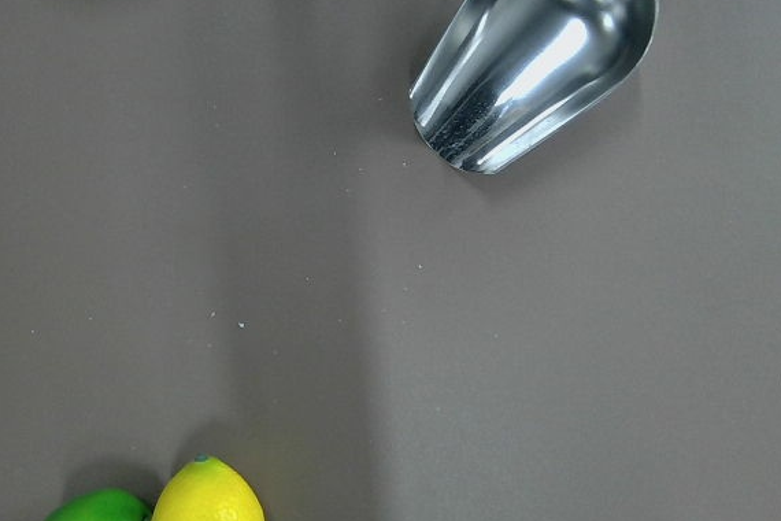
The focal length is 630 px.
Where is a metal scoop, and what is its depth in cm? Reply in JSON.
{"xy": [554, 25], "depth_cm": 35.5}
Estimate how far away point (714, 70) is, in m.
0.369
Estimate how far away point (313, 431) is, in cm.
39.4
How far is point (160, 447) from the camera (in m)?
0.405
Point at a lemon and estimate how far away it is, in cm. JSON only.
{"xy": [207, 503], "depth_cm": 35.3}
